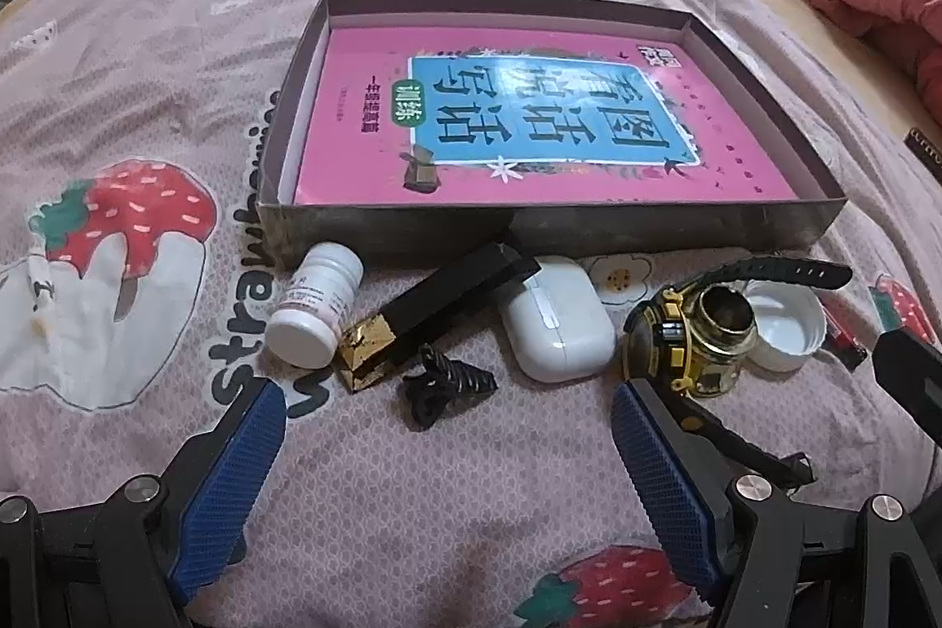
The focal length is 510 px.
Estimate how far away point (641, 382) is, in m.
0.109
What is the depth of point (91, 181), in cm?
22.7
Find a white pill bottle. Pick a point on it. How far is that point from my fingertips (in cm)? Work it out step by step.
Where the fingertips would meet: pixel (452, 381), depth ~ 13.1 cm
White pill bottle: pixel (308, 318), depth ~ 17.2 cm
Forward = object depth - fingertip depth = 17.2 - 13.1 = 4.1 cm
Right of the fingertips ~ -5.1 cm
Down from the fingertips ~ -1.1 cm
Total distance = sqrt(forward**2 + right**2 + down**2) = sqrt(4.1**2 + (-5.1)**2 + (-1.1)**2) = 6.6 cm
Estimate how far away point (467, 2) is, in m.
0.348
